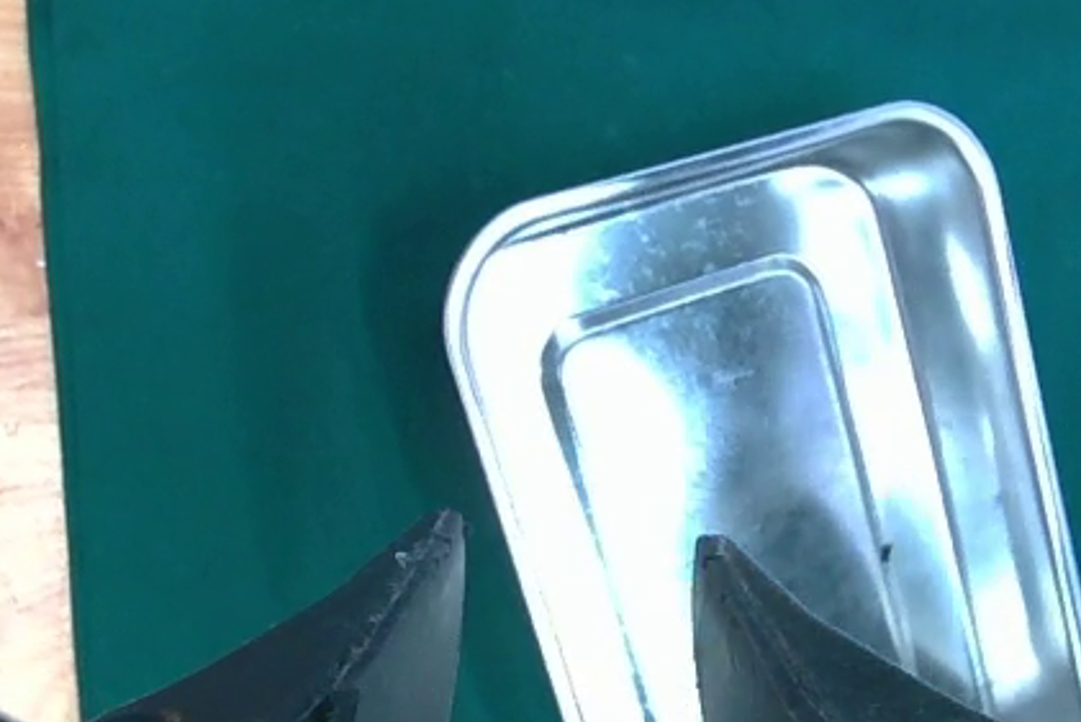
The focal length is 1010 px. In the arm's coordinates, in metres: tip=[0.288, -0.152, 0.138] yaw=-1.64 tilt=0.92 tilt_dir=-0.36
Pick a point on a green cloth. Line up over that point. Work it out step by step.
Green cloth: at (337, 29)
Spot straight below the gripper: (415, 489)
Offset right in the image ~ -0.024 m
Offset up in the image ~ 0.116 m
Image right, in the arm's axes = (cos(yaw), sin(yaw)) = (cos(-1.64), sin(-1.64)) = (-0.069, -0.998)
Image up, in the arm's axes = (-sin(yaw), cos(yaw)) = (0.998, -0.069)
Move = offset right * image right + offset up * image up = -0.024 * (-0.069, -0.998) + 0.116 * (0.998, -0.069) = (0.117, 0.016) m
Target = tip + move = (0.288, -0.152) + (0.117, 0.016) = (0.405, -0.136) m
Distance to move = sqrt(0.117**2 + 0.016**2) = 0.118 m
Lined up before moving (within 0.02 m)? 0.118 >= 0.02, so no
